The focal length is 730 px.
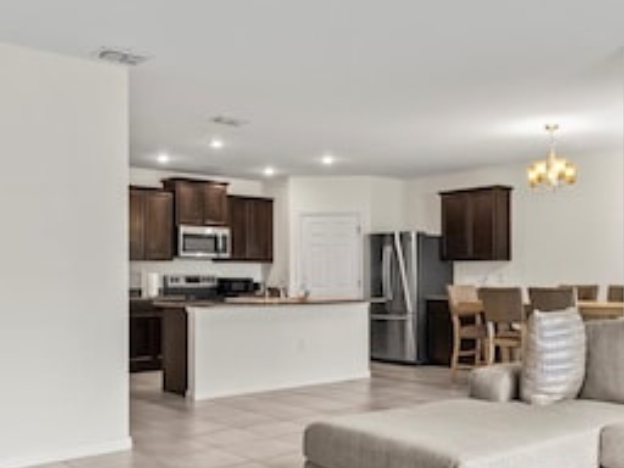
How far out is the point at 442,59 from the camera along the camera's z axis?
14.9 feet

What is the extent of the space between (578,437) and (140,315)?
5990mm

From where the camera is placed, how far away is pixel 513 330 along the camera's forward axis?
775 cm

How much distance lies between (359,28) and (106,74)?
1689 millimetres

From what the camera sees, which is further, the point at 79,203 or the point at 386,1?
the point at 79,203

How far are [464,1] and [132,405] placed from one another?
4.34 meters

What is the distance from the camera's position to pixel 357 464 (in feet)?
10.2

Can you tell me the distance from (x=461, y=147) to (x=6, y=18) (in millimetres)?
4833

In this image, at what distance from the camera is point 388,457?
2.98 meters

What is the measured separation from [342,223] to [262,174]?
1272 mm

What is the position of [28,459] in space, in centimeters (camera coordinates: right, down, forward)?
(-164, 132, 426)

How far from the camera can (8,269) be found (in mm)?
4257

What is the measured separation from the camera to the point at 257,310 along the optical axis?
6.88m

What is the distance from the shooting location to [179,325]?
22.0ft

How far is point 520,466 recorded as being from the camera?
113 inches

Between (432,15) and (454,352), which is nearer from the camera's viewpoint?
(432,15)

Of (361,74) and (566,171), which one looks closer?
(361,74)

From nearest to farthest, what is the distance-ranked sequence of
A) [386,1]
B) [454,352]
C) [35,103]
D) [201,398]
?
[386,1], [35,103], [201,398], [454,352]

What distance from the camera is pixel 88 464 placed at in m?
4.27

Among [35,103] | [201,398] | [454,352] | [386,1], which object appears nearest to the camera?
[386,1]

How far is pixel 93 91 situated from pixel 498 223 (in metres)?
5.55

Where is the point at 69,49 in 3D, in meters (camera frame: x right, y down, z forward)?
(-1.41, -1.07, 4.40)

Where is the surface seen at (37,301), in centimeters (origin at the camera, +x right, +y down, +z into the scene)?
(-160, 40, 436)
